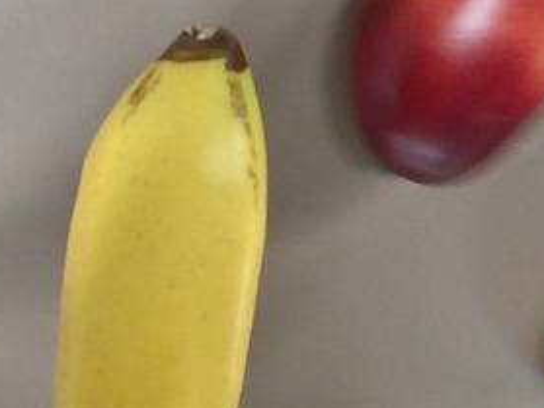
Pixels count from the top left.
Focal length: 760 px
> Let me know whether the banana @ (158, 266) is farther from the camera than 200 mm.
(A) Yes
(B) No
B
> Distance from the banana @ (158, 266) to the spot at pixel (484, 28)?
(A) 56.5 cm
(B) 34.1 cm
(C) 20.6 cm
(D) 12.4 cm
D
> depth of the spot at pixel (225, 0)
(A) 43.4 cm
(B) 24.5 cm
B
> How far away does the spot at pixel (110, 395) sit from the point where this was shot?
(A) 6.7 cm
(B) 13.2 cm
B
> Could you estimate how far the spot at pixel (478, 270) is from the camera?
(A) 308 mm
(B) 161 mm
A
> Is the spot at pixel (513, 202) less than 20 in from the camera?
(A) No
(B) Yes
B
